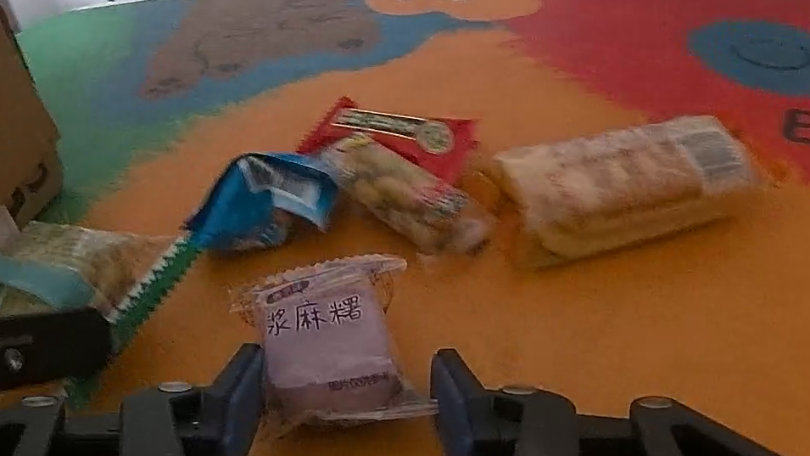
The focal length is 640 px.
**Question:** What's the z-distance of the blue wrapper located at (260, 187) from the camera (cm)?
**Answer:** 21.7 centimeters

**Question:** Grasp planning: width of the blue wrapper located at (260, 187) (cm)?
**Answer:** 3.3 centimeters

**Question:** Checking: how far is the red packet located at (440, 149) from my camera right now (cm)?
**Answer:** 24.0 centimeters

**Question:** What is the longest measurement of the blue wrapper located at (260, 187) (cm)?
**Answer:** 4.7 centimeters

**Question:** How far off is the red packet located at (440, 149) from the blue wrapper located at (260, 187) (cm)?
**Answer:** 7.1 centimeters

